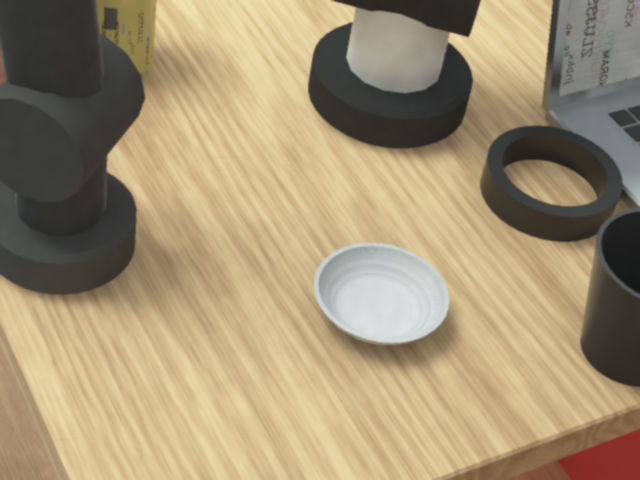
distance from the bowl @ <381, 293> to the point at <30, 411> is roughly 9.1 in
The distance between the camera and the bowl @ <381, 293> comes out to 32.9 in.
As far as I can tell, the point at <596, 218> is 35.2 in from the camera.
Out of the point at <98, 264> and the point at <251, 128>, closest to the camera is the point at <98, 264>.
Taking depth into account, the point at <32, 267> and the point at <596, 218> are 15.0 in apart.
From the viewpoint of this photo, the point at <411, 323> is 32.3 in away.
